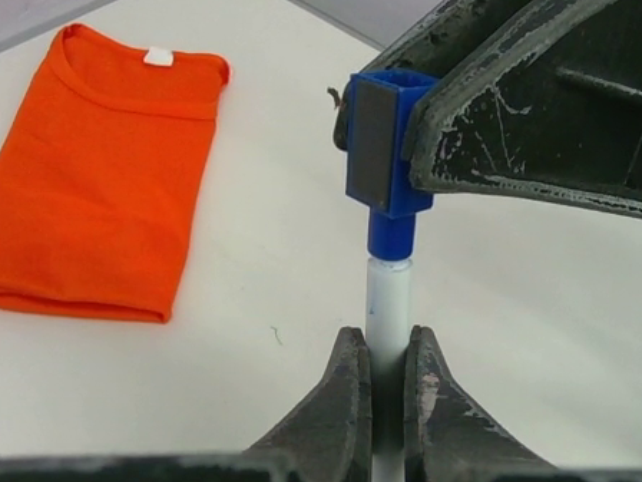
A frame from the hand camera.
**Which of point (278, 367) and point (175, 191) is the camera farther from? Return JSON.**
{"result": "point (175, 191)"}

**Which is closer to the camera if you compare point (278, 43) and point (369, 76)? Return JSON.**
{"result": "point (369, 76)"}

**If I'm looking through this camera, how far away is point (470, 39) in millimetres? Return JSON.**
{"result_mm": 115}

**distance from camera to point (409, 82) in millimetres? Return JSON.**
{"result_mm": 108}

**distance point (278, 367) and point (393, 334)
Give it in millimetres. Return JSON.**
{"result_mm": 344}

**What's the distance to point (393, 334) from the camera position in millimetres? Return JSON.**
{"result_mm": 121}

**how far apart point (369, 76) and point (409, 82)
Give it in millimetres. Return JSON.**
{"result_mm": 7}

